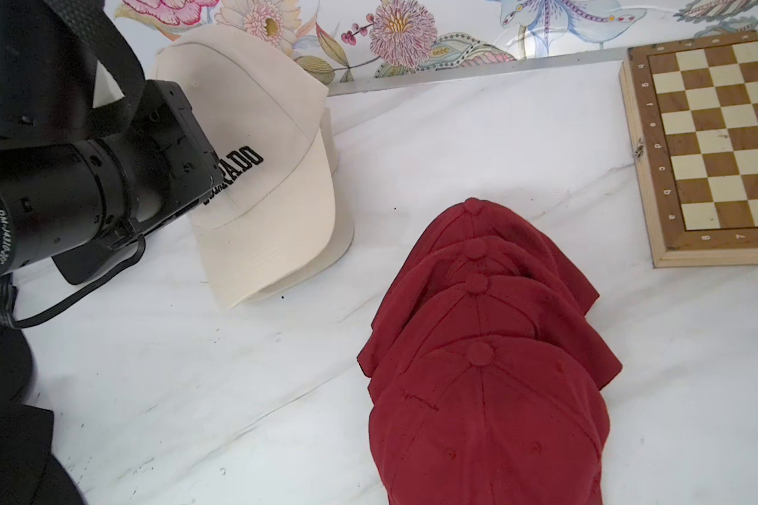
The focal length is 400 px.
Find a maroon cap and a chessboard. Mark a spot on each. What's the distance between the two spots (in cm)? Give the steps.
Maroon cap: pixel (488, 304), depth ≈ 26.9 cm
Chessboard: pixel (727, 187), depth ≈ 35.7 cm
Offset in the image plane ≈ 25.9 cm
Depth offset = 35.7 - 26.9 = 8.8 cm
Total distance = sqrt(offset in the image plane^2 + depth offset^2) = sqrt(25.9^2 + 8.8^2) = 27.4 cm
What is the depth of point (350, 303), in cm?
43.3
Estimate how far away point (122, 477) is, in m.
0.419
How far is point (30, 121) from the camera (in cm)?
15.1
